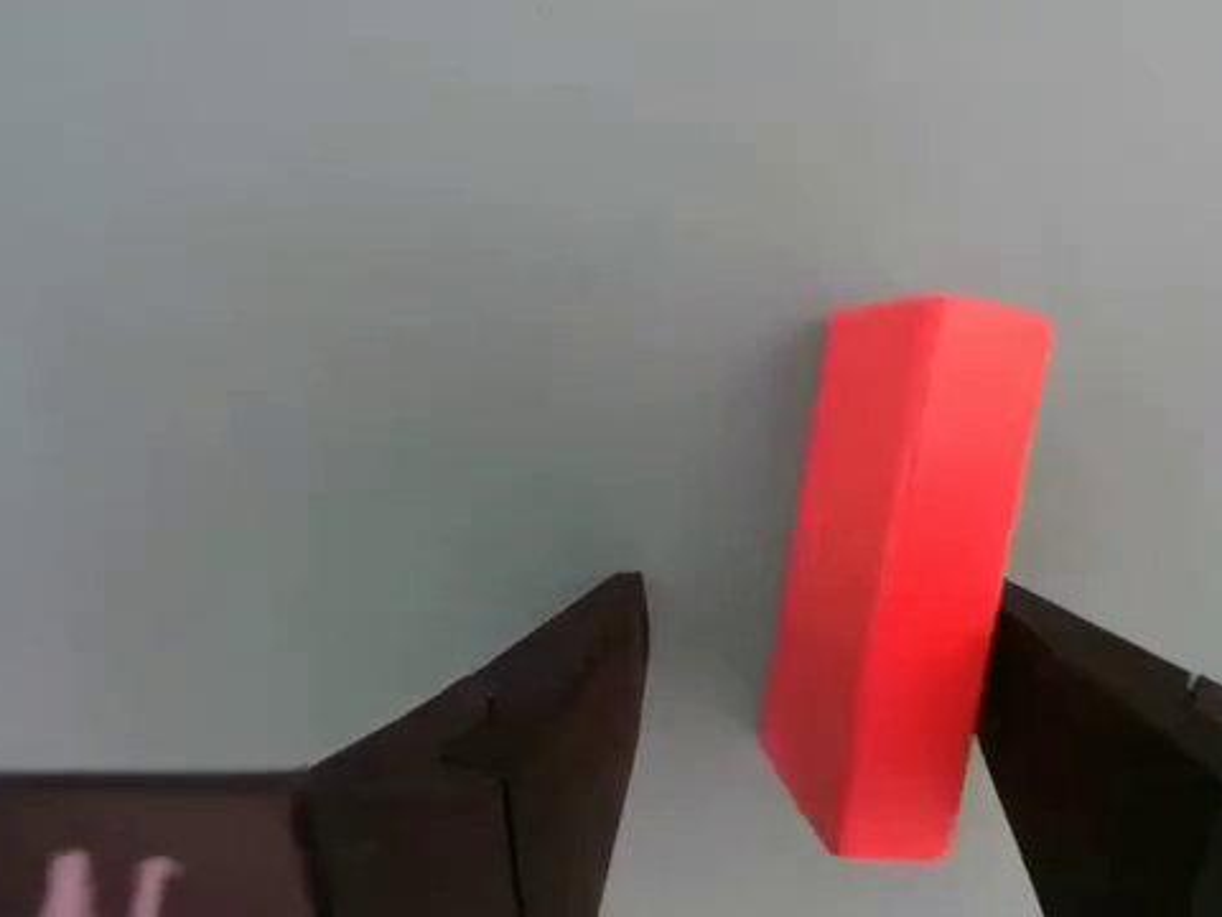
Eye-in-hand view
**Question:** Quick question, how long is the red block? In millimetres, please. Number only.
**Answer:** 60

